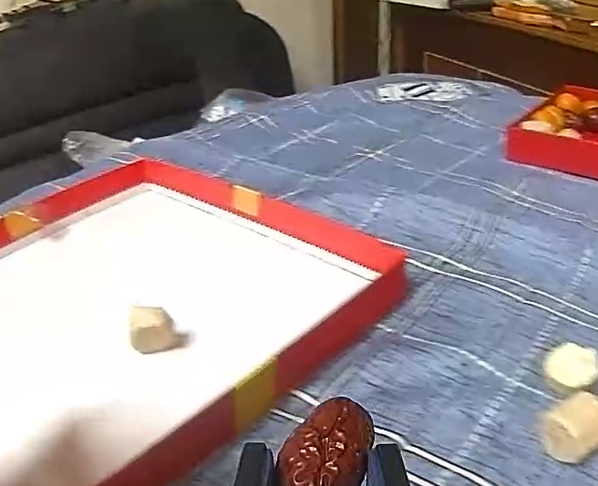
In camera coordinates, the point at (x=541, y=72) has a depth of 0.911 m.
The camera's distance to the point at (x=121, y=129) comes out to 1.230 m.
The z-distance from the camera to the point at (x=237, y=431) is 0.233 m.
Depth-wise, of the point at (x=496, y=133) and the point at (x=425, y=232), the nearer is the point at (x=425, y=232).
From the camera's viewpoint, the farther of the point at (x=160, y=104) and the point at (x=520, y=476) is the point at (x=160, y=104).
